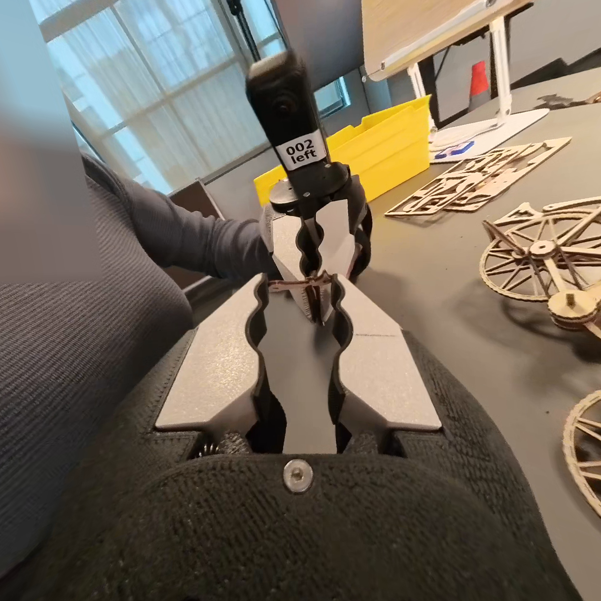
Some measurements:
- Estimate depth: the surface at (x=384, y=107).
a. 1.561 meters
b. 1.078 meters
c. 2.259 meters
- c.
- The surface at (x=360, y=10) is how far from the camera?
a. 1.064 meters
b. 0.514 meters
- a.
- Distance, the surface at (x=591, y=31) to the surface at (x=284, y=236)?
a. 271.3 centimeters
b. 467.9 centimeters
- b.
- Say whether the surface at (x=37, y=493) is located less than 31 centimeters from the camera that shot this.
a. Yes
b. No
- a.
